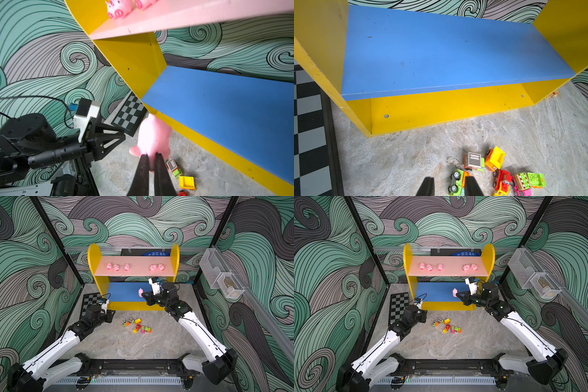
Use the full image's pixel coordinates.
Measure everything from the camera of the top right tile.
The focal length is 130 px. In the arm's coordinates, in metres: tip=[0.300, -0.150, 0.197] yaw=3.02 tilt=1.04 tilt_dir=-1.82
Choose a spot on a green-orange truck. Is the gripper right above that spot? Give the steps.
Green-orange truck: at (457, 182)
Going straight down, the gripper lands at: (429, 190)
Gap right in the picture ≈ 0.051 m
Gap up in the picture ≈ 0.013 m
Picture right, in the arm's axes = (cos(yaw), sin(yaw)) = (cos(3.02), sin(3.02)) = (-0.993, 0.121)
Picture up, in the arm's axes = (-sin(yaw), cos(yaw)) = (-0.121, -0.993)
Move = gap right × picture right + gap up × picture up = 0.051 × (-0.993, 0.121) + 0.013 × (-0.121, -0.993) = (-0.052, -0.007) m
Goal = tip + move = (0.300, -0.150) + (-0.052, -0.007) = (0.248, -0.157) m
Distance to move = √((-0.052)² + (-0.007)²) = 0.052 m
Lined up (within 0.02 m)? 0.052 ≥ 0.02, so no
